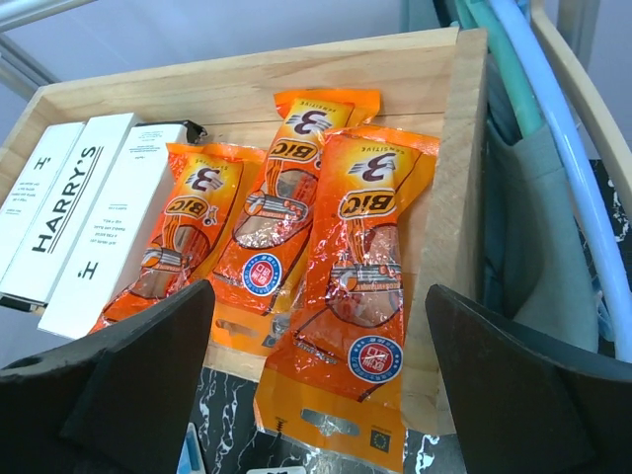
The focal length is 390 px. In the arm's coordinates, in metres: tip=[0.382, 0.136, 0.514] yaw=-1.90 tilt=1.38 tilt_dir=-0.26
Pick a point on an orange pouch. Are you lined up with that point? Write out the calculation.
Orange pouch: at (332, 369)
Going straight down, the gripper lands at: (345, 319)
Error right in the picture ≈ -0.008 m
Error up in the picture ≈ -0.022 m
Picture right, in the arm's axes = (cos(yaw), sin(yaw)) = (cos(-1.90), sin(-1.90)) = (-0.323, -0.946)
Picture up, in the arm's axes = (-sin(yaw), cos(yaw)) = (0.946, -0.323)
Move = error right × picture right + error up × picture up = -0.008 × (-0.323, -0.946) + (-0.022) × (0.946, -0.323) = (-0.018, 0.015) m
New position = tip + move = (0.382, 0.136) + (-0.018, 0.015) = (0.364, 0.151) m
Length of the move = √((-0.018)² + 0.015²) = 0.023 m
Lined up (within 0.02 m)? 0.023 ≥ 0.02, so no
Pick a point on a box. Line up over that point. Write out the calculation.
Box: at (32, 276)
Going straight down, the gripper lands at: (345, 319)
Error right in the picture ≈ -0.239 m
Error up in the picture ≈ 0.060 m
Picture right, in the arm's axes = (cos(yaw), sin(yaw)) = (cos(-1.90), sin(-1.90)) = (-0.323, -0.946)
Picture up, in the arm's axes = (-sin(yaw), cos(yaw)) = (0.946, -0.323)
Move = error right × picture right + error up × picture up = -0.239 × (-0.323, -0.946) + 0.060 × (0.946, -0.323) = (0.134, 0.207) m
New position = tip + move = (0.382, 0.136) + (0.134, 0.207) = (0.516, 0.343) m
Length of the move = √(0.134² + 0.207²) = 0.247 m
Already lined up (within 0.02 m)? 0.247 ≥ 0.02, so no
